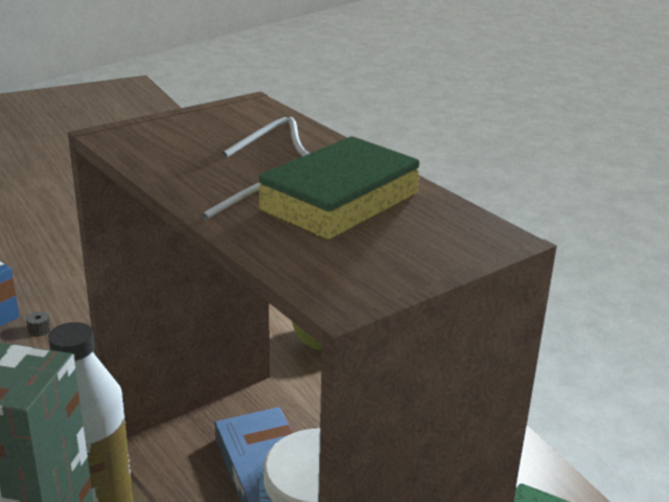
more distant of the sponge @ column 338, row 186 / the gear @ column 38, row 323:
the gear
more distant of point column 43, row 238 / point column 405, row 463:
point column 43, row 238
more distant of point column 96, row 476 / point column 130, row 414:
point column 130, row 414
